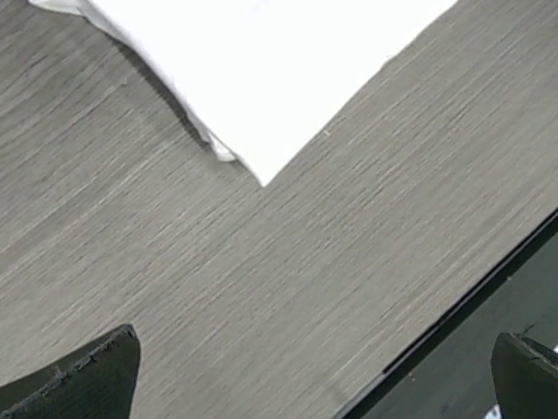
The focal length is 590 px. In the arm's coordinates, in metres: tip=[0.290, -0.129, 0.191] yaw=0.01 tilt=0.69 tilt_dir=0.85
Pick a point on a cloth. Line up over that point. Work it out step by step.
Cloth: pixel (263, 8)
Where the gripper would land: (149, 182)
Gap right in the picture ~ 0.056 m
Gap up in the picture ~ 0.080 m
Picture right, in the arm's axes = (cos(yaw), sin(yaw)) = (cos(0.01), sin(0.01)) = (1.000, 0.010)
Picture up, in the arm's axes = (-sin(yaw), cos(yaw)) = (-0.010, 1.000)
Move = gap right * picture right + gap up * picture up = 0.056 * (1.000, 0.010) + 0.080 * (-0.010, 1.000) = (0.055, 0.081) m
Goal = tip + move = (0.290, -0.129) + (0.055, 0.081) = (0.345, -0.048) m
Distance to move = sqrt(0.055**2 + 0.081**2) = 0.098 m
Lined up before the move (within 0.02 m)? 0.098 >= 0.02, so no
